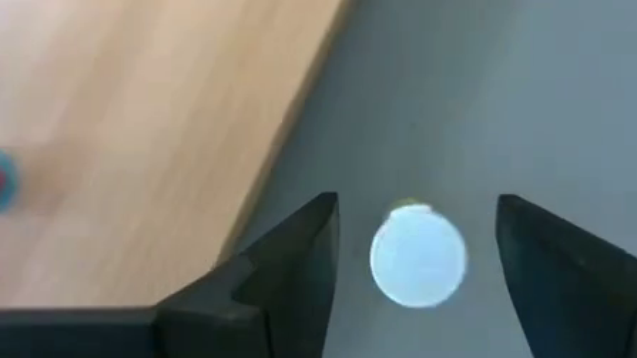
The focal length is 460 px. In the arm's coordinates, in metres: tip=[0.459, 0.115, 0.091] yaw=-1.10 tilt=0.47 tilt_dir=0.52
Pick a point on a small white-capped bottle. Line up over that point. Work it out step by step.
Small white-capped bottle: pixel (418, 257)
Where the gripper would land: (418, 213)
Error right in the image ≈ 0.000 m
Error up in the image ≈ -0.011 m
Image right, in the arm's axes = (cos(yaw), sin(yaw)) = (cos(-1.10), sin(-1.10)) = (0.454, -0.891)
Image up, in the arm's axes = (-sin(yaw), cos(yaw)) = (0.891, 0.454)
Move = error right × image right + error up × image up = 0.000 × (0.454, -0.891) + (-0.011) × (0.891, 0.454) = (-0.010, -0.005) m
Goal = tip + move = (0.459, 0.115) + (-0.010, -0.005) = (0.449, 0.110) m
Length of the move = √((-0.010)² + (-0.005)²) = 0.011 m
Lined up already (within 0.02 m)? 0.011 < 0.02, so yes
